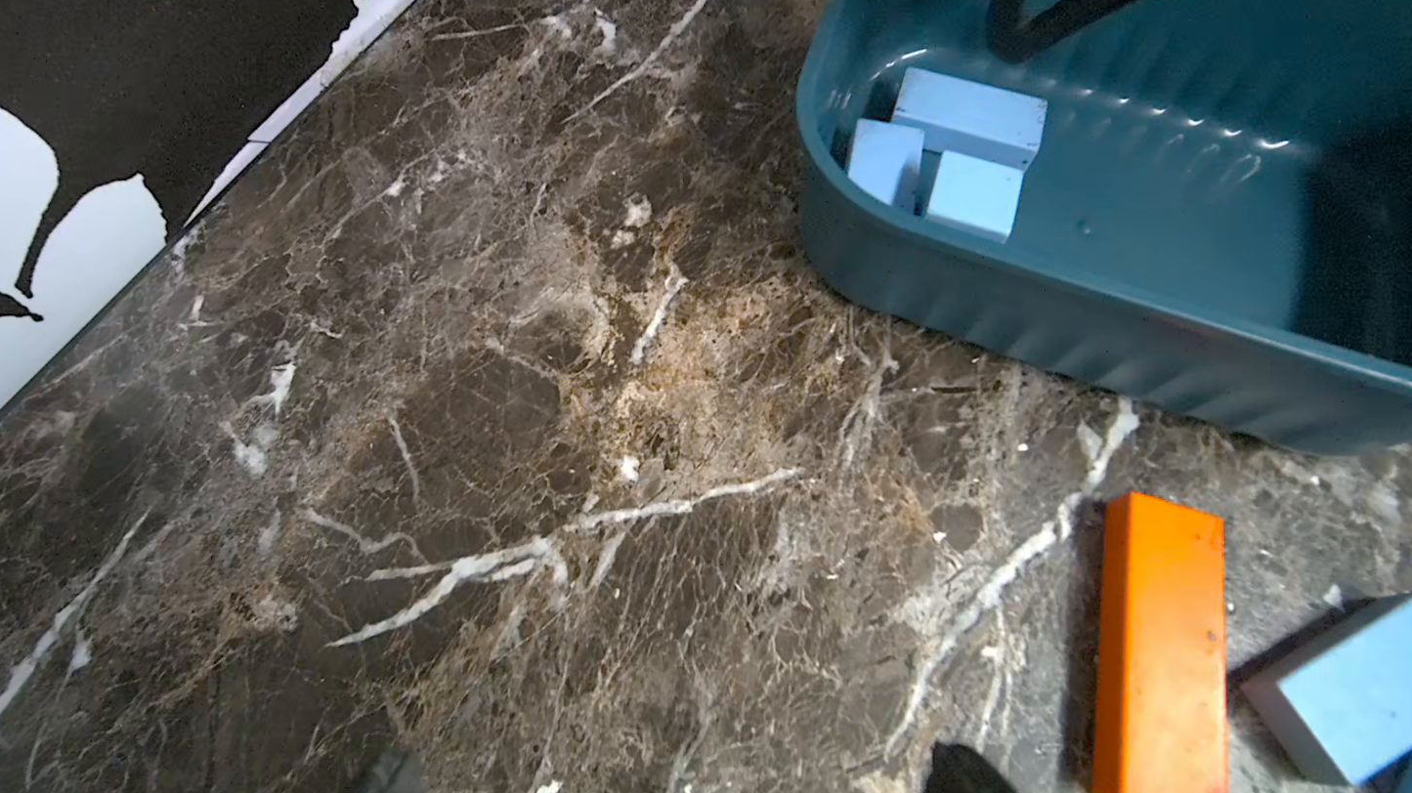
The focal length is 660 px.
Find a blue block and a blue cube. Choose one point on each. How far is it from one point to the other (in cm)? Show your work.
Blue block: pixel (1392, 677), depth ~ 19.4 cm
Blue cube: pixel (975, 119), depth ~ 27.5 cm
Offset across the image ~ 20.5 cm
Depth offset = 27.5 - 19.4 = 8.1 cm
Straight-line distance = sqrt(offset across the image**2 + depth offset**2) = sqrt(20.5**2 + 8.1**2) = 22.0 cm
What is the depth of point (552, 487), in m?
0.24
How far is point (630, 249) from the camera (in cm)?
27.8
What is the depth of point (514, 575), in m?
0.23
